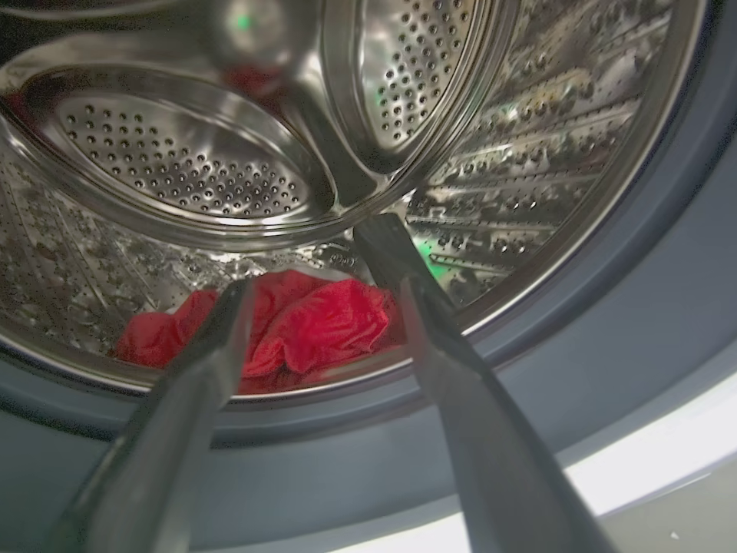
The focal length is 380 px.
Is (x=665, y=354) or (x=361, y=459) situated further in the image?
(x=361, y=459)

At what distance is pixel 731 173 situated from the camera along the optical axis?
0.156 metres

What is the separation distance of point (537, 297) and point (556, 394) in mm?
59

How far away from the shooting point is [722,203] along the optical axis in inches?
6.31

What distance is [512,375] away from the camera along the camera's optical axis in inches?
9.10

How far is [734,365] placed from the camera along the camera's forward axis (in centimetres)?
16.3

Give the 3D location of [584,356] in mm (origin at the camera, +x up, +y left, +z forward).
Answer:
(-42, -113, 210)

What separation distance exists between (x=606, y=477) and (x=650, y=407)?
0.341 ft

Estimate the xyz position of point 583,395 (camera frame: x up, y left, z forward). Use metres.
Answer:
(-0.060, -0.109, 0.202)

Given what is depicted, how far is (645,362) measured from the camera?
188 mm

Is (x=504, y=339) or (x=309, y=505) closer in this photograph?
(x=309, y=505)

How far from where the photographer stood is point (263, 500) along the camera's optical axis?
185 mm

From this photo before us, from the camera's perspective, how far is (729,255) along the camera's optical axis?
0.160m

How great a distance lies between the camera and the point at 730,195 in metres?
0.157

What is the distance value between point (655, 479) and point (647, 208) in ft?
0.563

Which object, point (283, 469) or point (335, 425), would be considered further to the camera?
point (335, 425)

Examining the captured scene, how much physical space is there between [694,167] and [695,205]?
0.66 inches
